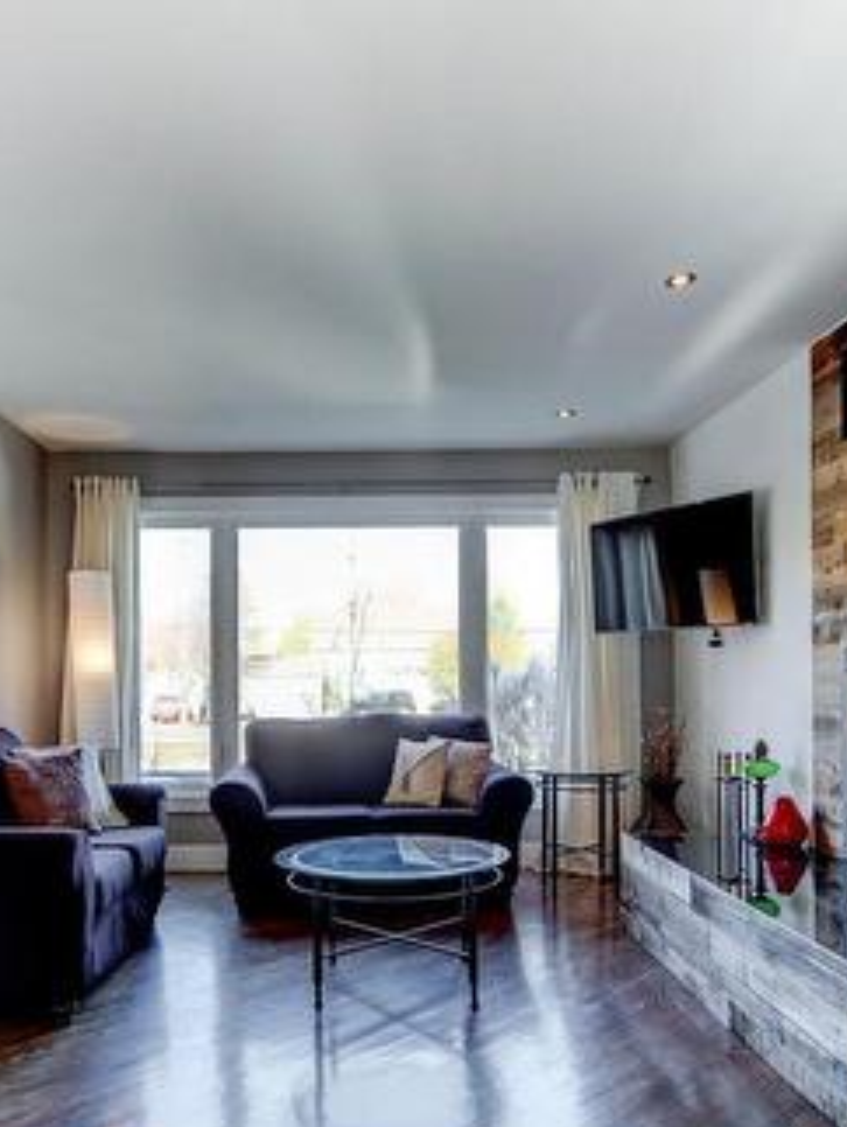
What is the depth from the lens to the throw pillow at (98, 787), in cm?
456.4
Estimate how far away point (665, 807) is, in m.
5.113
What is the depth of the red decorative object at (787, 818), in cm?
405.1
